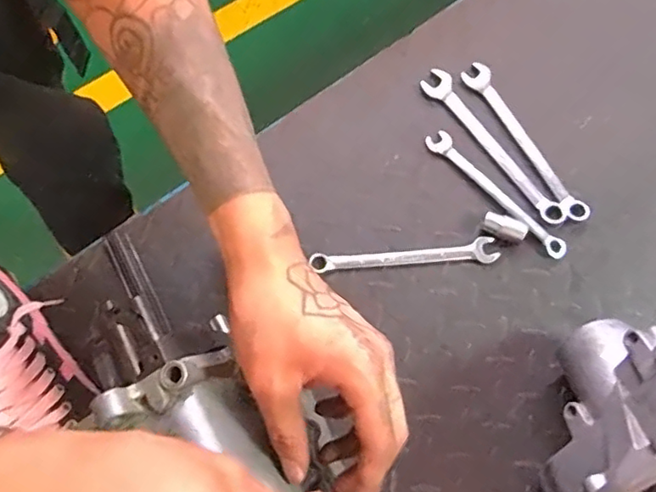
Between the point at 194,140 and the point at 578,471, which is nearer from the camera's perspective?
the point at 194,140

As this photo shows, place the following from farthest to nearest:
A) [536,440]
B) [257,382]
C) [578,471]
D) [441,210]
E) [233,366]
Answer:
[441,210], [536,440], [578,471], [233,366], [257,382]

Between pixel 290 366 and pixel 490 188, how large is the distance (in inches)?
13.15

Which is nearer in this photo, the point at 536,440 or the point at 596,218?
the point at 536,440

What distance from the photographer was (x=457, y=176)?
0.569 m

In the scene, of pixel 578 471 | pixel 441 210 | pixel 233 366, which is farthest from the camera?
pixel 441 210

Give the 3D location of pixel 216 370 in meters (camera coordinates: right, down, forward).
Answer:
(-0.066, 0.073, 0.344)

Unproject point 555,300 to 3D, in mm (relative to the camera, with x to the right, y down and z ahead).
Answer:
(210, 51, 535)

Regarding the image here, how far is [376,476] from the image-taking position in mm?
311

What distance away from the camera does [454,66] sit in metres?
0.605

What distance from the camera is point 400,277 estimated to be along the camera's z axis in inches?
21.13

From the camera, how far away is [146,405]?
0.320 metres

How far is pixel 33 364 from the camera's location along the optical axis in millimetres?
443

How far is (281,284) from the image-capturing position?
31.1cm

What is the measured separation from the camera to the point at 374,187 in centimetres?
55.9

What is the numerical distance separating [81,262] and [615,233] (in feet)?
1.646

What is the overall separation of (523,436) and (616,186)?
0.875 feet

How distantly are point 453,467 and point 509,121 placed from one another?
33.7cm

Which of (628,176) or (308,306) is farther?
(628,176)

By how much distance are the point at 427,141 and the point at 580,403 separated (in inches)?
10.95

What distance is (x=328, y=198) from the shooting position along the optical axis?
1.798ft

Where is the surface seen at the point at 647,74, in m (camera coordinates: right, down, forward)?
(0.338, -0.182, 0.611)

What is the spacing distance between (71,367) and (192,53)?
289 millimetres
